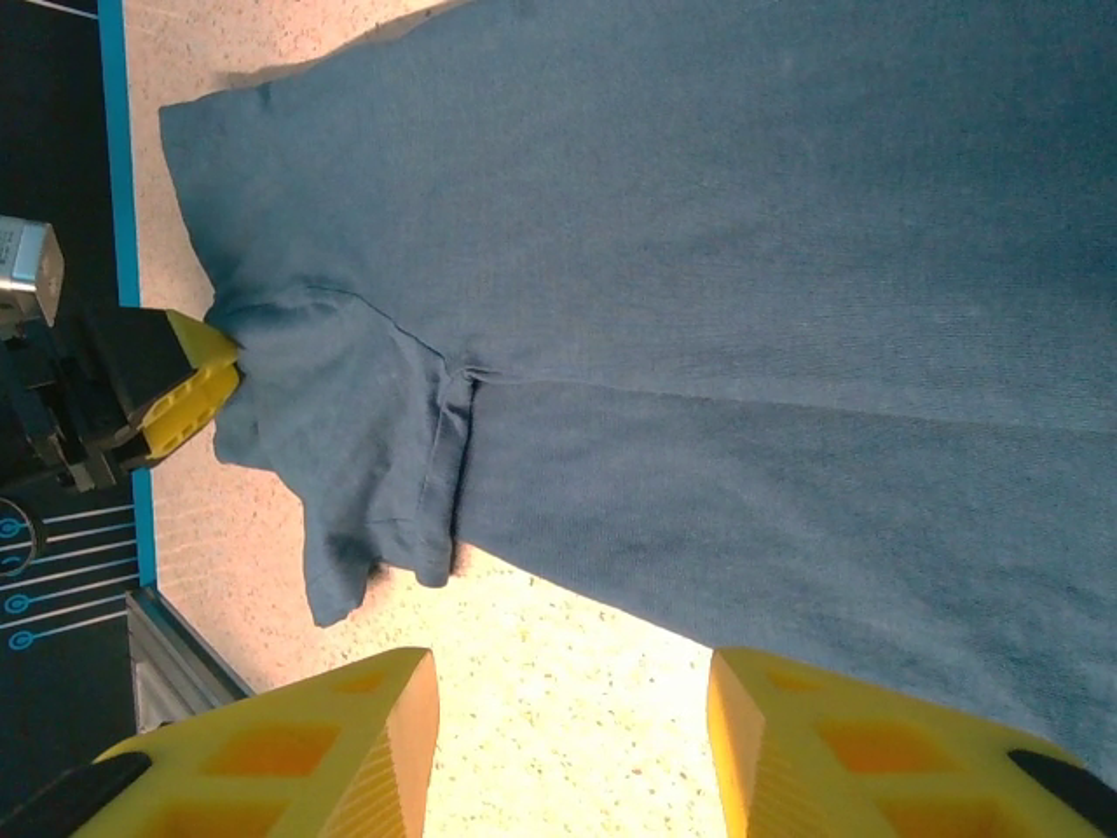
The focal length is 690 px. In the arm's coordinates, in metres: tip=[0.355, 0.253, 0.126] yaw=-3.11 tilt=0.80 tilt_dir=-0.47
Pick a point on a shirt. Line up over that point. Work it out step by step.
Shirt: pixel (784, 261)
Going straight down, the gripper lands at: (865, 521)
Error right in the image: about -0.023 m
Error up in the image: about 0.069 m
Image right, in the arm's axes = (cos(yaw), sin(yaw)) = (cos(-3.11), sin(-3.11)) = (-1.000, -0.032)
Image up, in the arm's axes = (-sin(yaw), cos(yaw)) = (0.032, -1.000)
Move = error right * image right + error up * image up = -0.023 * (-1.000, -0.032) + 0.069 * (0.032, -1.000) = (0.025, -0.068) m
New position = tip + move = (0.355, 0.253) + (0.025, -0.068) = (0.380, 0.185) m
Distance to move = sqrt(0.025^2 + (-0.068)^2) = 0.072 m
Lined up before the move (within 0.02 m)? 0.072 >= 0.02, so no
